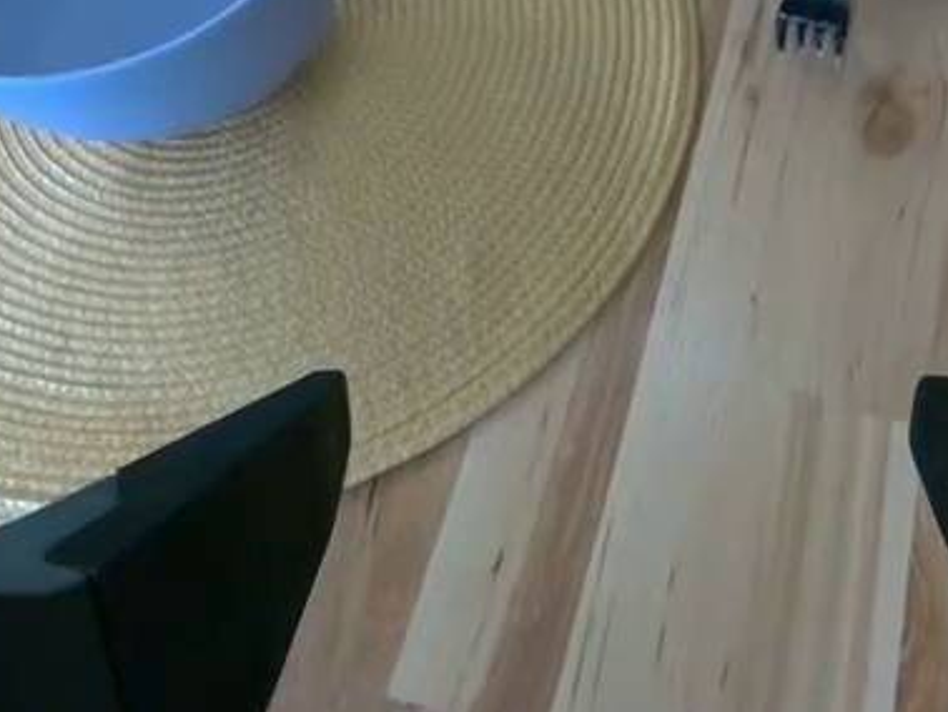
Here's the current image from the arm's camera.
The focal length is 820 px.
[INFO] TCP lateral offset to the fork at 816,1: right by 3 inches
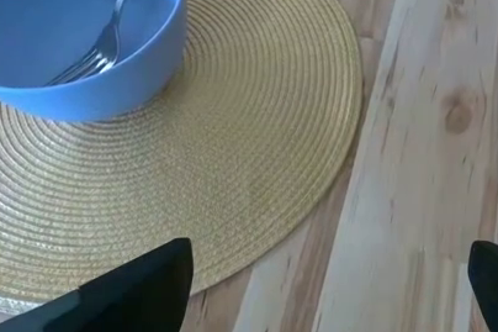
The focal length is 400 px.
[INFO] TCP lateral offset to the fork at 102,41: left by 7 inches
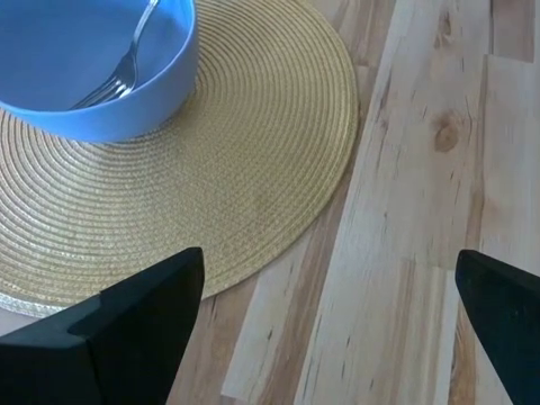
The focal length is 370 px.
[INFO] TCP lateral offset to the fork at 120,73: left by 6 inches
